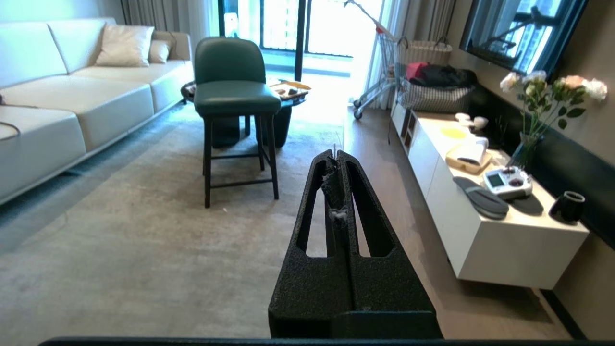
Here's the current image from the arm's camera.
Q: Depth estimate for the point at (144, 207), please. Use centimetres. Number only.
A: 169.8
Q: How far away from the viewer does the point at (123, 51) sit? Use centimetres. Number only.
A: 281.2
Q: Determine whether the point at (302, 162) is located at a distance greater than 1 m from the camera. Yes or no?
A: Yes
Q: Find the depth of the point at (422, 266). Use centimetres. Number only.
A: 145.6
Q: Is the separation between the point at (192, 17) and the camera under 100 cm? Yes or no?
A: No
